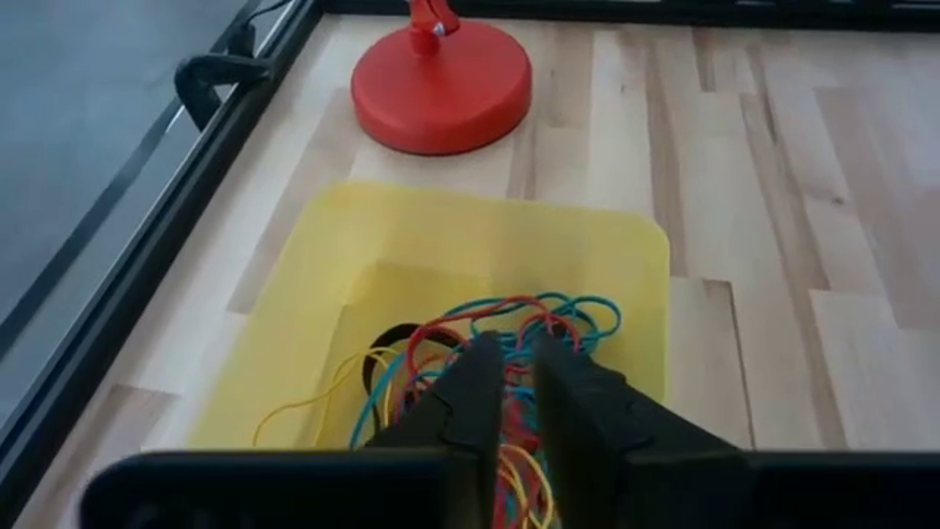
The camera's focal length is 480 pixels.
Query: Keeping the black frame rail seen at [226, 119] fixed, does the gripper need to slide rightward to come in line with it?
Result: No
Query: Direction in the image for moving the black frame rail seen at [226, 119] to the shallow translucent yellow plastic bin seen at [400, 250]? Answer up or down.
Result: down
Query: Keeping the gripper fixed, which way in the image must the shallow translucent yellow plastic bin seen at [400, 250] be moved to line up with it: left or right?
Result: right
